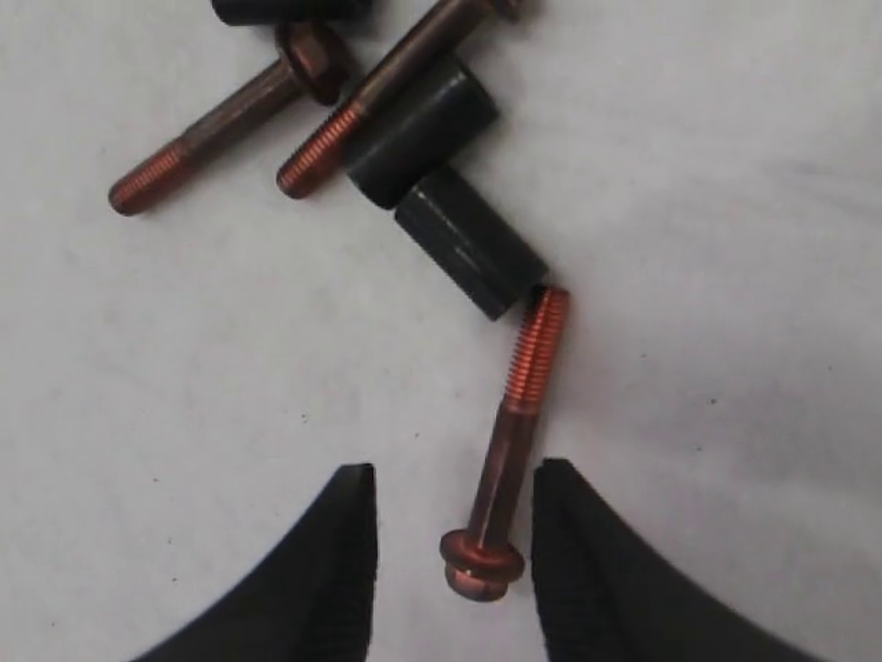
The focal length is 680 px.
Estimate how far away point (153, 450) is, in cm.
19.3
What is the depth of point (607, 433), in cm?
16.2
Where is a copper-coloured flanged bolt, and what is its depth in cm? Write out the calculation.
Location: (503, 443)
Endpoints: (473, 600), (523, 321)
Apparent span = √((523 − 473)² + (600 − 321)²) = 283 px
Real span ≈ 6.5 cm
Depth = focal length × real span ÷ apparent span = 680 × 6.5 ÷ 283 = 15.6 cm
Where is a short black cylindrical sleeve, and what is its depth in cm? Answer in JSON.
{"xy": [472, 258], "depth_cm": 14.6}
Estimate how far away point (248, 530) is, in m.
0.19
